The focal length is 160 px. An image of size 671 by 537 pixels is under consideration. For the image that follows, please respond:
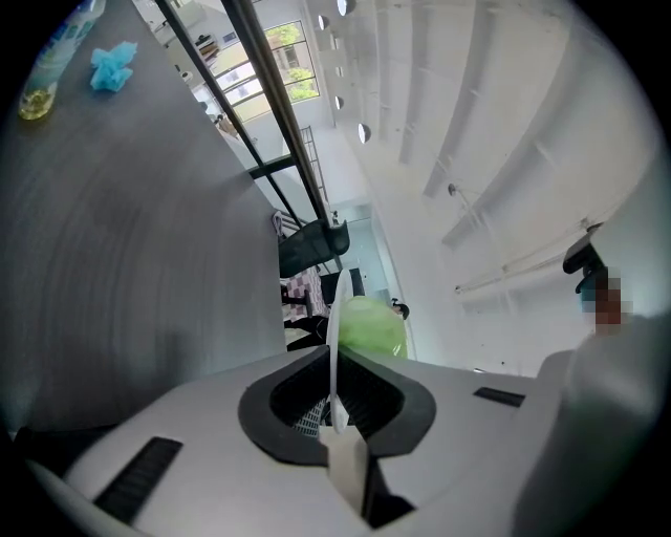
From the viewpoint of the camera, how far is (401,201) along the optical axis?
11.893ft

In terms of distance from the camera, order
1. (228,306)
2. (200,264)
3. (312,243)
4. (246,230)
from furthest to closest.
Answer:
(312,243)
(246,230)
(228,306)
(200,264)

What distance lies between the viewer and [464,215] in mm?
2096

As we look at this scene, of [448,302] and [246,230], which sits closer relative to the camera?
[246,230]

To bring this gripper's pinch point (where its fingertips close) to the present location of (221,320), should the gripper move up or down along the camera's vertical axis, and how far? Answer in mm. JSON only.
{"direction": "down", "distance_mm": 68}

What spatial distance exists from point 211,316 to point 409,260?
11.978 ft

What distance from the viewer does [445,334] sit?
2.78 m

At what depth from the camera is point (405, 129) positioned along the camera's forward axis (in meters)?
2.82

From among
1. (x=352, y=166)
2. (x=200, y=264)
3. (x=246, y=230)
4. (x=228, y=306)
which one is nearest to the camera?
(x=200, y=264)

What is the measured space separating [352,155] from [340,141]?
87.0 centimetres

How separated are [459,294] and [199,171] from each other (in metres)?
3.72

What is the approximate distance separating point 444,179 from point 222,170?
3687 millimetres

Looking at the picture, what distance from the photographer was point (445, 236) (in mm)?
2811

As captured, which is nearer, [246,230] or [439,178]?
[246,230]

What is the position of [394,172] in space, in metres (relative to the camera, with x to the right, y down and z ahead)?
(1.666, -2.598, 3.785)

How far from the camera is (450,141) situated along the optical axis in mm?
1972

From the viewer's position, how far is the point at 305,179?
0.74 metres

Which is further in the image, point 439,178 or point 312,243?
point 439,178

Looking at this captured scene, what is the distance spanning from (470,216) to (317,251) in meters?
2.67

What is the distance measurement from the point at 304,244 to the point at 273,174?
0.45m

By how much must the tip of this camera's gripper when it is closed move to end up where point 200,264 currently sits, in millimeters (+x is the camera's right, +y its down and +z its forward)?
(-298, -60, 178)

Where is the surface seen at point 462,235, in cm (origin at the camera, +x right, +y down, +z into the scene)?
(240.4, -60.1, 244.2)

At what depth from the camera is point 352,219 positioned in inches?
179.62

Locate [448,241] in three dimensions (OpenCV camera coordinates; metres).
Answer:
(2.415, -0.549, 2.897)

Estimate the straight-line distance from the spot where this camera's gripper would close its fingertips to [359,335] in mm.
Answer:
12

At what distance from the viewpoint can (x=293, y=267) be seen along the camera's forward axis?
113.4cm

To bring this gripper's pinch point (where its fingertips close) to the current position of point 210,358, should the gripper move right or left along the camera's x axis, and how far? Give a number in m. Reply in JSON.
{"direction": "left", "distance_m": 0.255}
